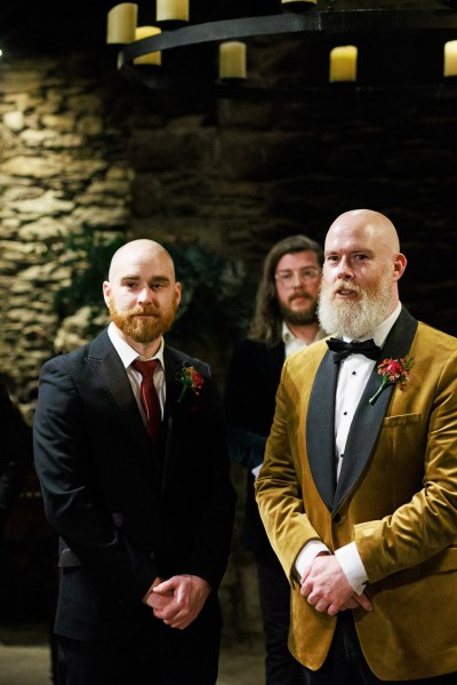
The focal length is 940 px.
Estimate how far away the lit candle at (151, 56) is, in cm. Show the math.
Endpoints: (147, 25), (147, 65)
True size ~ 17.0 cm
Size in the image = 65 - 25 = 40 px
Depth = focal length * true size / size in the image = 940 * 17.0 / 40 = 399.5 cm
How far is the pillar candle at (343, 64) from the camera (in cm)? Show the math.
Endpoints: (343, 46), (343, 82)
True size ~ 17.1 cm
Size in the image = 82 - 46 = 36 px
Depth = focal length * true size / size in the image = 940 * 17.1 / 36 = 446.5 cm
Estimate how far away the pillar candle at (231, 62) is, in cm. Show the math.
Endpoints: (232, 41), (232, 79)
True size ~ 17.7 cm
Size in the image = 79 - 41 = 38 px
Depth = focal length * true size / size in the image = 940 * 17.7 / 38 = 437.8 cm
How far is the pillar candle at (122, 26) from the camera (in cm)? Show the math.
Endpoints: (122, 3), (122, 44)
True size ~ 17.4 cm
Size in the image = 44 - 3 = 41 px
Depth = focal length * true size / size in the image = 940 * 17.4 / 41 = 398.9 cm
